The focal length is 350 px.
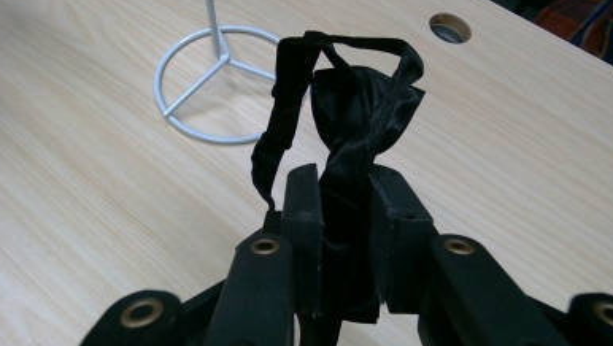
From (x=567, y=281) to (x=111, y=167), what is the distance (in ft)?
1.202

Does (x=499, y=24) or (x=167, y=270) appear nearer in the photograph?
(x=167, y=270)

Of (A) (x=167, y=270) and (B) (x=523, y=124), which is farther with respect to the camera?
(B) (x=523, y=124)

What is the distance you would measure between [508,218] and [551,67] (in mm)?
206

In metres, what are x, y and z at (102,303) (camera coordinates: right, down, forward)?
(-0.133, 0.085, 0.225)

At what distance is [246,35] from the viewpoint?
34.6cm

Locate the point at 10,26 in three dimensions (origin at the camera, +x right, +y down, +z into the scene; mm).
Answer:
(-276, -137, 322)

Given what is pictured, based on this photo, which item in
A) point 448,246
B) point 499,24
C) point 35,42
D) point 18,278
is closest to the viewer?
point 448,246

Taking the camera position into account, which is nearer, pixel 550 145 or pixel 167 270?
pixel 167 270

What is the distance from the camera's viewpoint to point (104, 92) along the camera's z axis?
0.299 meters

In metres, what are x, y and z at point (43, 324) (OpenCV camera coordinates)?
(-0.165, 0.095, 0.217)

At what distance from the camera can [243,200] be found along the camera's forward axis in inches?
10.50

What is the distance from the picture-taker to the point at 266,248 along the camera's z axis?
7.3 centimetres

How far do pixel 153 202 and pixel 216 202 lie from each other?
4.7cm

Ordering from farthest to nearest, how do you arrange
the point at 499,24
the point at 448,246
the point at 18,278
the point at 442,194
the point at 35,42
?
the point at 499,24 > the point at 35,42 > the point at 442,194 > the point at 18,278 > the point at 448,246

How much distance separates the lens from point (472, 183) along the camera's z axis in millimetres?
296

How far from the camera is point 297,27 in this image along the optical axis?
0.359 metres

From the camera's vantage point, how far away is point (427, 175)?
295 mm

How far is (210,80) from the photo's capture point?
1.035ft

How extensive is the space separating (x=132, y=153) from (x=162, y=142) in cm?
2.4

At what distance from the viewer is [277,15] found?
0.364 meters

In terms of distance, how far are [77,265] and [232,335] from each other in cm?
23.9
